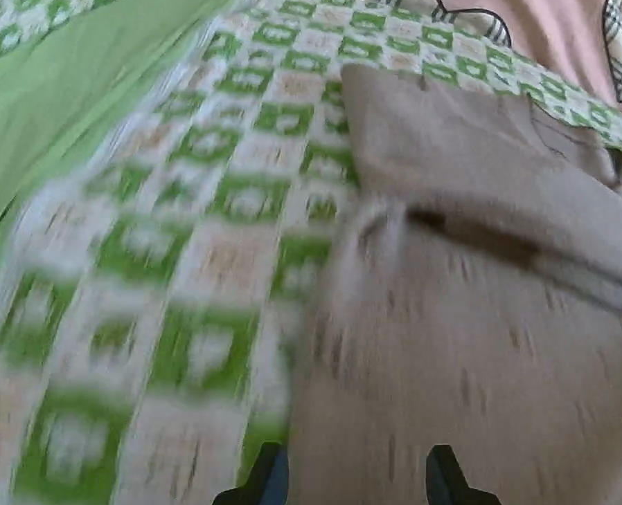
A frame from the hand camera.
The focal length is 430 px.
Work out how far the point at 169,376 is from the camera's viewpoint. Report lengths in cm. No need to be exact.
15 cm
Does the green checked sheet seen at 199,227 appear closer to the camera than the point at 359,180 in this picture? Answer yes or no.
Yes
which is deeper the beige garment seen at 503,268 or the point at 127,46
The point at 127,46
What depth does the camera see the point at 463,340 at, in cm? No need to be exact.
18 cm
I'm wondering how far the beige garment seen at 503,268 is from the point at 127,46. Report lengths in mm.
379 mm
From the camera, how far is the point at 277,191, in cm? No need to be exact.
24 cm
